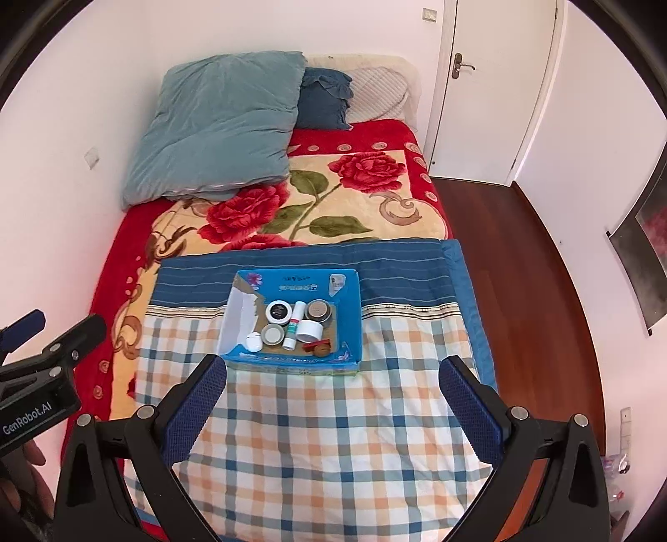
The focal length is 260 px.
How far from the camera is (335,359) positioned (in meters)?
0.581

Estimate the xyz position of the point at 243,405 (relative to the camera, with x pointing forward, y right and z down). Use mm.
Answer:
(574, -223, 315)

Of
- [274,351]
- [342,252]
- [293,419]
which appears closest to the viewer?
[293,419]

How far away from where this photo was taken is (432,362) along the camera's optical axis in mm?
576

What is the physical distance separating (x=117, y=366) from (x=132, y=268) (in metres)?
0.402

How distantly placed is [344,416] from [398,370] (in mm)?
170

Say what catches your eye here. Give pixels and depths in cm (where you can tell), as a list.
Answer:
- shallow blue cardboard box [352,308]: 62.8 cm
- white tube [293,325]: 66.5 cm
- checked quilt [334,437]: 53.0 cm
- white door [491,83]
- small white case [254,341]: 64.4 cm

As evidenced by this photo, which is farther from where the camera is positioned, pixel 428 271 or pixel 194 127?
pixel 194 127

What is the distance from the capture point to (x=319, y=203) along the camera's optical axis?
3.187 feet

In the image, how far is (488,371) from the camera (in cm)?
54.2

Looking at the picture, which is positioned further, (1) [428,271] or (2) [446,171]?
(2) [446,171]

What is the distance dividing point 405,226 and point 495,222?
3.854ft

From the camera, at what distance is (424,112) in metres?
1.306

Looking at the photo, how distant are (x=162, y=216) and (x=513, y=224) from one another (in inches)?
87.39

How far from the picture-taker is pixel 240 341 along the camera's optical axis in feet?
2.123

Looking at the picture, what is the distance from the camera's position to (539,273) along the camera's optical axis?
1.320m

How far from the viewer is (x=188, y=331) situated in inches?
26.59

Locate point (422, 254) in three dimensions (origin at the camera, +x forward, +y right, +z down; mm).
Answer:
(742, 276, -81)
